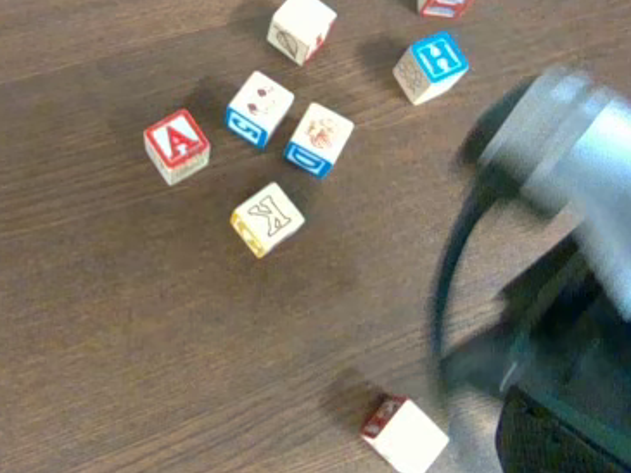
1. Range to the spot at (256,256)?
The spot at (256,256) sits about 35.4 cm away.
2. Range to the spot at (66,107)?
The spot at (66,107) sits about 34.9 cm away.
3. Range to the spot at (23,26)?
The spot at (23,26) sits about 35.5 cm away.
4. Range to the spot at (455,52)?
The spot at (455,52) sits about 38.7 cm away.
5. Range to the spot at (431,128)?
The spot at (431,128) sits about 40.5 cm away.
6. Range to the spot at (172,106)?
The spot at (172,106) sits about 36.6 cm away.
